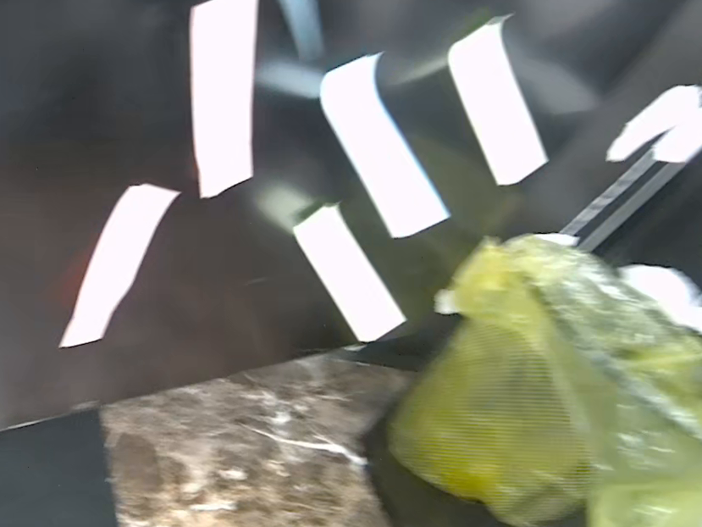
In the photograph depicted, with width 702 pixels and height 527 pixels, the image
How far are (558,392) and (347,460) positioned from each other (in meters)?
0.24

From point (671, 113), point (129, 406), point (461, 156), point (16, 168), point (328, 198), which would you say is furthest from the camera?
point (671, 113)

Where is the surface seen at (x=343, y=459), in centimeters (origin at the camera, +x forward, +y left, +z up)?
(66.3, 1.4, -20.6)

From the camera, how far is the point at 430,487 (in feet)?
2.21

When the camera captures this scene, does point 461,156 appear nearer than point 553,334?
Yes

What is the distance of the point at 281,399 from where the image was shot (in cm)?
67.0

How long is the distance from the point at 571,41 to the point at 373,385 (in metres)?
0.54

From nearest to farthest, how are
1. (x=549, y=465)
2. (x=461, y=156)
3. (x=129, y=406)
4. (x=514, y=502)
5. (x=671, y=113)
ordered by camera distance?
(x=461, y=156), (x=129, y=406), (x=549, y=465), (x=514, y=502), (x=671, y=113)

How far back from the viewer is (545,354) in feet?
1.76

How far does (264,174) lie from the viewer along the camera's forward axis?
25.3 centimetres

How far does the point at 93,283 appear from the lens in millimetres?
223

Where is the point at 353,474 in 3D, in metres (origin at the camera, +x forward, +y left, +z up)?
(0.658, 0.003, -0.218)

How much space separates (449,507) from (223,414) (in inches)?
10.22

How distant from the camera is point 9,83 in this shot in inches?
5.81

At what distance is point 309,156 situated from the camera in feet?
0.87

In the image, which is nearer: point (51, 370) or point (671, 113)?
point (51, 370)

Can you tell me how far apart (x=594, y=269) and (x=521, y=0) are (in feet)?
1.53

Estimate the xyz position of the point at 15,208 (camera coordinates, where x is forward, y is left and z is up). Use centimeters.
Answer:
(17.5, 11.5, 1.9)

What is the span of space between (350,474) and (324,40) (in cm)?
52.3

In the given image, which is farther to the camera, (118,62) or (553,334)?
(553,334)

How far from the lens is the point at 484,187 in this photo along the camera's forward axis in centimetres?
40.5

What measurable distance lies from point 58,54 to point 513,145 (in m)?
0.29

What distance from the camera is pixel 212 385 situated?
613 mm
